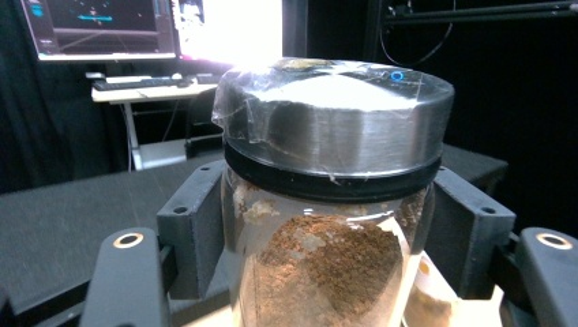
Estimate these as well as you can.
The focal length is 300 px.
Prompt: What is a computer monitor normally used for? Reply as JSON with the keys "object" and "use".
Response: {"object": "computer monitor", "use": "displaying images and information from a computer"}

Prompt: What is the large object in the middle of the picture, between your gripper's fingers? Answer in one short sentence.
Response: It is a clear jar with a silver lid, holding a brown, grainy substance.

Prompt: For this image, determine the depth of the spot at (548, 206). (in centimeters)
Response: 79.4

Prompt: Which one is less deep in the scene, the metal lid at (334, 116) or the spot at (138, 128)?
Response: metal lid at (334, 116)

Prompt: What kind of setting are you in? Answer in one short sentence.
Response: I am in an indoor workspace with dark surroundings and a desk in the background.

